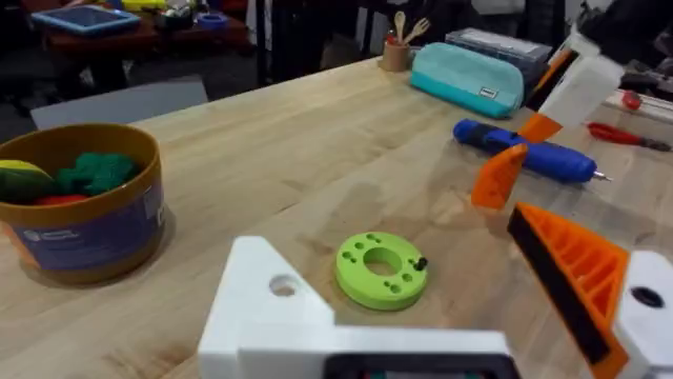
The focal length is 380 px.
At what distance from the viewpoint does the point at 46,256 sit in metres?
0.317

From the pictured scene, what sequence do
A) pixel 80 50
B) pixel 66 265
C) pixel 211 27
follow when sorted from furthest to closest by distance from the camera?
pixel 211 27, pixel 80 50, pixel 66 265

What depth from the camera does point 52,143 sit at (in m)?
0.372

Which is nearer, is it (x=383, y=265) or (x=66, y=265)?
(x=66, y=265)

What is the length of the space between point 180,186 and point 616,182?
0.618 meters

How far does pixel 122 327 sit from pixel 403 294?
9.46 inches

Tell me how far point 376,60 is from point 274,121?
0.434m

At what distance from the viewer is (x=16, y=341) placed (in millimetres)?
300

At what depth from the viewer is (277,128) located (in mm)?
624

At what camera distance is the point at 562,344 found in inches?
13.21

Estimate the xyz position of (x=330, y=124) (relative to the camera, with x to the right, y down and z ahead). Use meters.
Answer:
(-0.005, -0.117, 0.651)

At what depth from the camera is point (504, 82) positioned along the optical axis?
2.307ft

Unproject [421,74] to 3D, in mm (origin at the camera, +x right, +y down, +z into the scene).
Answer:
(181, -246, 792)

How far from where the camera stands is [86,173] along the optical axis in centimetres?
35.4

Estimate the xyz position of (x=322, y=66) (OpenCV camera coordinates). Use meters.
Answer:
(-0.078, -0.881, 2.670)

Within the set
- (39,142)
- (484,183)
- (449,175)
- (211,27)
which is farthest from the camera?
(211,27)

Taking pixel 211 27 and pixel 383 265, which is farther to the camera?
pixel 211 27

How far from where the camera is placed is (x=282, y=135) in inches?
23.85

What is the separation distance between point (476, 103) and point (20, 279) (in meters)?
0.729

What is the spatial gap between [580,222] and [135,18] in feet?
4.368

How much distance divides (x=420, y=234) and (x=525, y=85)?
53.2 centimetres

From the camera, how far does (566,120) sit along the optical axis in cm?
33.5

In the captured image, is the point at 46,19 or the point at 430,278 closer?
the point at 430,278
